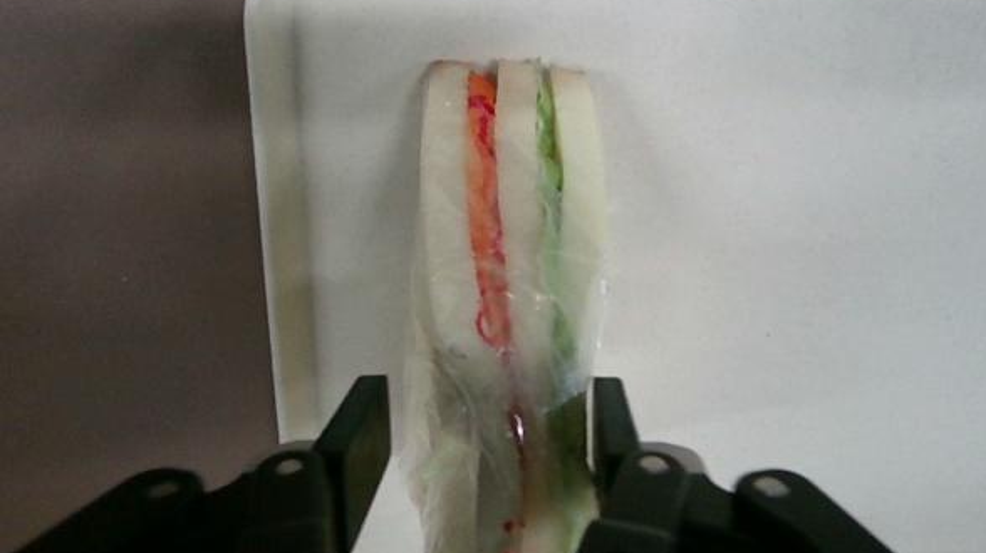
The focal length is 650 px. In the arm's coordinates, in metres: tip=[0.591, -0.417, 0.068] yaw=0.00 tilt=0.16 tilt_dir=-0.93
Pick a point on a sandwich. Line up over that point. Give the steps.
Sandwich: pixel (507, 290)
Spot straight below the gripper: (493, 406)
Gap right in the picture ≈ 0.004 m
Gap up in the picture ≈ 0.036 m
Picture right, in the arm's axes = (cos(yaw), sin(yaw)) = (cos(0.00), sin(0.00)) = (1.000, 0.000)
Picture up, in the arm's axes = (-sin(yaw), cos(yaw)) = (0.000, 1.000)
Move = gap right × picture right + gap up × picture up = 0.004 × (1.000, 0.000) + 0.036 × (0.000, 1.000) = (0.004, 0.036) m
Goal = tip + move = (0.591, -0.417) + (0.004, 0.036) = (0.595, -0.381) m
Length of the move = √(0.004² + 0.036²) = 0.036 m
Lined up before moving (within 0.02 m)? 0.036 ≥ 0.02, so no
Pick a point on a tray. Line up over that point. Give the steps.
Tray: pixel (804, 155)
Spot straight below the gripper: (493, 406)
Gap right in the picture ≈ 0.108 m
Gap up in the picture ≈ 0.047 m
Picture right, in the arm's axes = (cos(yaw), sin(yaw)) = (cos(0.00), sin(0.00)) = (1.000, 0.000)
Picture up, in the arm's axes = (-sin(yaw), cos(yaw)) = (0.000, 1.000)
Move = gap right × picture right + gap up × picture up = 0.108 × (1.000, 0.000) + 0.047 × (0.000, 1.000) = (0.108, 0.047) m
Goal = tip + move = (0.591, -0.417) + (0.108, 0.047) = (0.699, -0.370) m
Length of the move = √(0.108² + 0.047²) = 0.118 m
Lined up before moving (within 0.02 m)? 0.118 ≥ 0.02, so no
